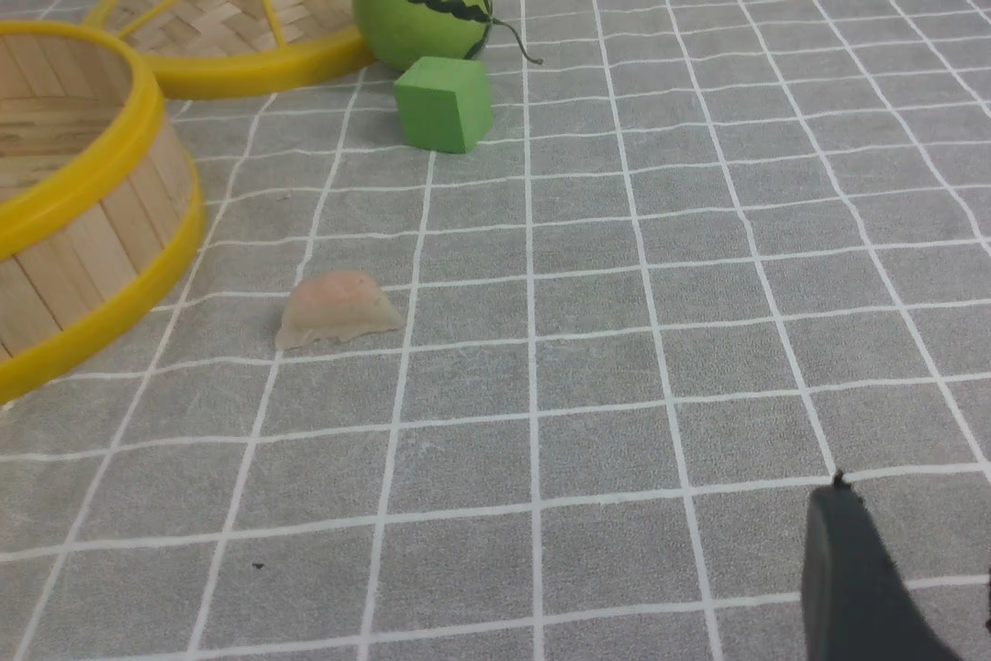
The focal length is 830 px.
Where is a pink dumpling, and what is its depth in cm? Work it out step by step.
Position in the image: (337, 310)
Edge pixels: (281, 314), (388, 299)
Size in pixels = √((388 − 281)² + (314 − 299)²) = 108 px
Physical size ≈ 4.2 cm
Distance from the camera = focal length × physical size / size in pixels = 830 × 4.2 / 108 = 32.3 cm
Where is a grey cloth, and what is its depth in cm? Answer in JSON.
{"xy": [695, 276], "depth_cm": 34.0}
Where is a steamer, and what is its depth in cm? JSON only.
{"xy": [90, 240], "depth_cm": 30.6}
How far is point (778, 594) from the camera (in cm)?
23.4
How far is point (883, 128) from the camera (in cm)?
41.8
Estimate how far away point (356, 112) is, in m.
0.452
